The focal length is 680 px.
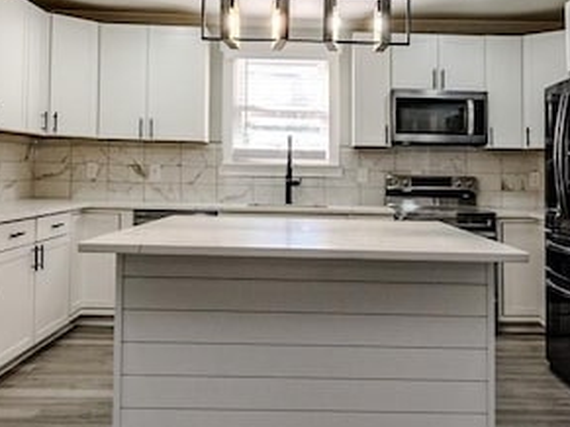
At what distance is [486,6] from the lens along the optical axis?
5.08 metres

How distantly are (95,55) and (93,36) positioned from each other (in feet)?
0.48

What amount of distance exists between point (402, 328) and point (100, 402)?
1796mm

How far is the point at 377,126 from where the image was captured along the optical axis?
17.4 ft

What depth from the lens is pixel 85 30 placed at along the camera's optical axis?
511 centimetres

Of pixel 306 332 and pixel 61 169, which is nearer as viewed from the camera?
pixel 306 332

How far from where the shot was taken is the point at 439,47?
5281mm

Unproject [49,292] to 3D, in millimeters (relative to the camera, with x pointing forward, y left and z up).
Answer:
(4414, 1540, -520)

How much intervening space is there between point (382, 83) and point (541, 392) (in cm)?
262

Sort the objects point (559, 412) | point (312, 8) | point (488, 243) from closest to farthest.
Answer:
point (488, 243), point (559, 412), point (312, 8)

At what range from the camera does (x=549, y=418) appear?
3.32m

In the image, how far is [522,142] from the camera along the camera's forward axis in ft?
17.3

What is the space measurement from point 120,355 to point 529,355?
3.05m

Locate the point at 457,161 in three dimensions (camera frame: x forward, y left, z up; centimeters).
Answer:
(560, -141, 42)

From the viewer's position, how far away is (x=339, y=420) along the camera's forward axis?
7.81ft

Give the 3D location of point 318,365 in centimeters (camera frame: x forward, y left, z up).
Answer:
(238, -12, -53)

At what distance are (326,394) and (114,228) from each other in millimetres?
3046

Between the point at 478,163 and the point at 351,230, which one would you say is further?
the point at 478,163

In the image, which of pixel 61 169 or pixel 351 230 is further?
pixel 61 169

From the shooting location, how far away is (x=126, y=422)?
2353mm

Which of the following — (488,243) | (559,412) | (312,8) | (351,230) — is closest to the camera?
(488,243)

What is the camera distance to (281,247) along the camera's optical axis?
2.12 m

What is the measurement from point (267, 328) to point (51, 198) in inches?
143
